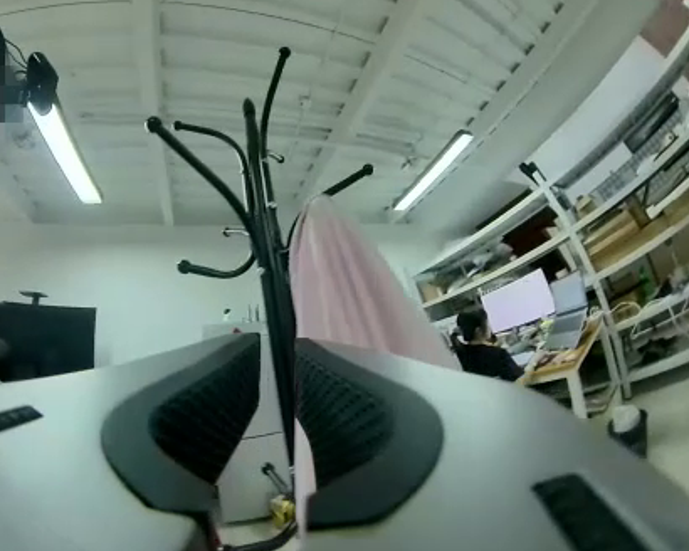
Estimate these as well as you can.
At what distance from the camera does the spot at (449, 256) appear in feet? 9.7 ft
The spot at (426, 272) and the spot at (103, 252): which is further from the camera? The spot at (426, 272)
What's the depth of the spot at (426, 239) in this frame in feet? 13.0 ft
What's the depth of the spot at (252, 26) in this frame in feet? 3.0 ft
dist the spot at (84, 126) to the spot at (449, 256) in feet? 12.2 ft
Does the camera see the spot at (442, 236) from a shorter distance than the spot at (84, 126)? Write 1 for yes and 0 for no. 0
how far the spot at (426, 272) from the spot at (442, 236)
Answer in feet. 4.1 ft
